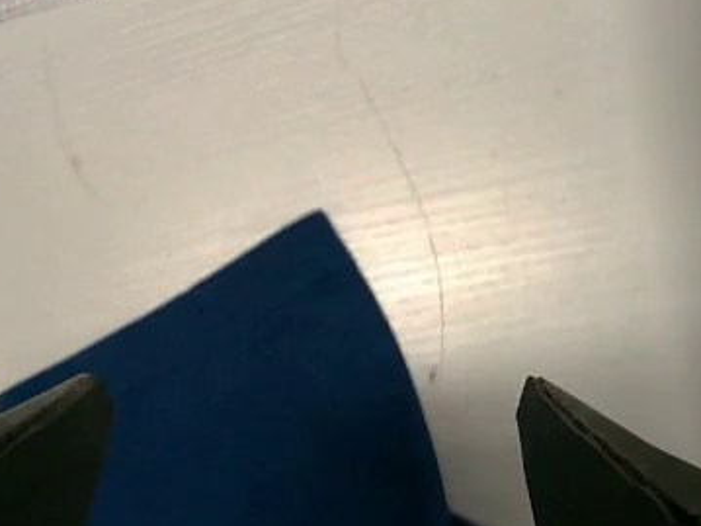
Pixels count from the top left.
Prompt: From the viewpoint of this shot, is point (618, 59) under 0.4 m away? (Y/N)
Response: Y

Prompt: Please tell me the depth of point (684, 507) as seen from the camera.
Response: I'd say 0.084 m.

Prompt: From the camera, how far is point (635, 145)?
Response: That's 0.281 m.

Prompt: Depth estimate for point (299, 96), please.
Response: It's roughly 0.302 m from the lens.

Prompt: Guess how far point (383, 413) is from the lens.
Response: I'd estimate 0.281 m.

Prompt: What's the camera depth reading for point (112, 460)?
Response: Close to 0.295 m.

